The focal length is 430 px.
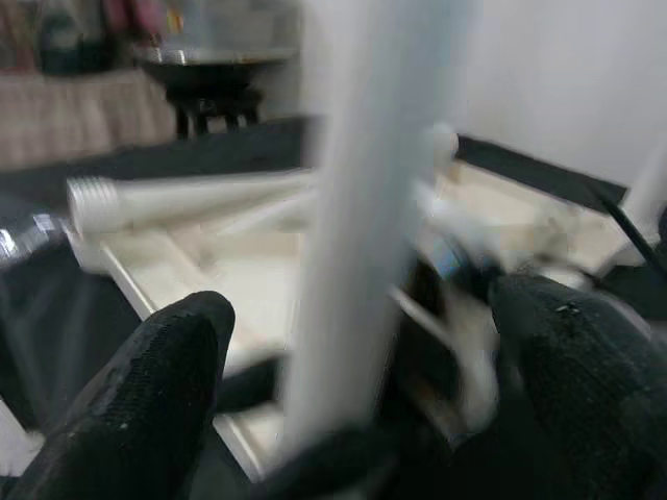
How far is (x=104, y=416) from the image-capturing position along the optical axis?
2.34 inches

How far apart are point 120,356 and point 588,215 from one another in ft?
1.764

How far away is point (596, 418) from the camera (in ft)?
0.213

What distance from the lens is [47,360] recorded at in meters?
0.304

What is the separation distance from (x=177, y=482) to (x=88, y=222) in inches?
15.63

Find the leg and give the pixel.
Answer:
[354,240]

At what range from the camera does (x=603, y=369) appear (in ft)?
0.211

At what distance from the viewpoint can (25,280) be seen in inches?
14.51

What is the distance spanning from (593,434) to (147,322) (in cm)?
7.7

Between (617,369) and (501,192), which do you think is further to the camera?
(501,192)

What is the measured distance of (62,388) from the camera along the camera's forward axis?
0.286m

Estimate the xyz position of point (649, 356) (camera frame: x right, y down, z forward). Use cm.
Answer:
(4.6, 1.5, 6.3)

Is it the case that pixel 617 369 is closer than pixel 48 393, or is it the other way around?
pixel 617 369

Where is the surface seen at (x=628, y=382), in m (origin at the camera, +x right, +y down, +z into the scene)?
(0.042, 0.019, 0.061)

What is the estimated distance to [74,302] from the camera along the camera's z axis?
0.348 meters

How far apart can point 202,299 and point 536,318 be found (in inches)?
2.65

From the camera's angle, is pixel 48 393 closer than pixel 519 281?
No

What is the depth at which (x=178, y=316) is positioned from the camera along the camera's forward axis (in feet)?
0.266
